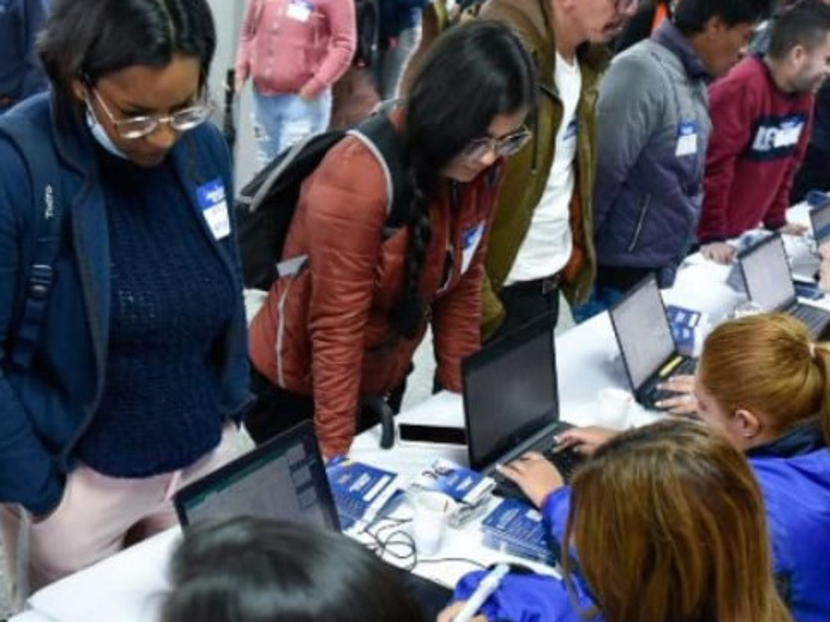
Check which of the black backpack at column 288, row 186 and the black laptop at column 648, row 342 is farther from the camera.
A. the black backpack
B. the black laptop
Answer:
B
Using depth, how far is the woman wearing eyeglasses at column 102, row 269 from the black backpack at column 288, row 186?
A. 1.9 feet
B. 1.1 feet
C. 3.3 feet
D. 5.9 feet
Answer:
A
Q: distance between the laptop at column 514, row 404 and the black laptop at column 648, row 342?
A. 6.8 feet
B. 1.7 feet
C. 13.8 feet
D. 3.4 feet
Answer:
B
